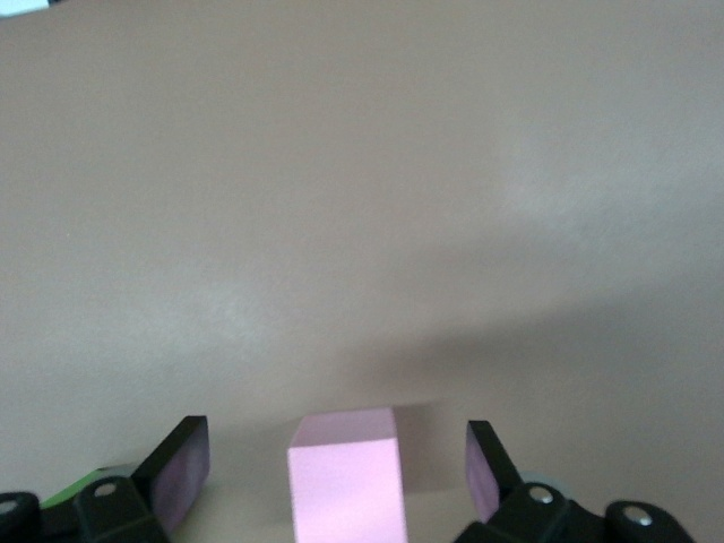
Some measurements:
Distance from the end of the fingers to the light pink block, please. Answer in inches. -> 3.6 in
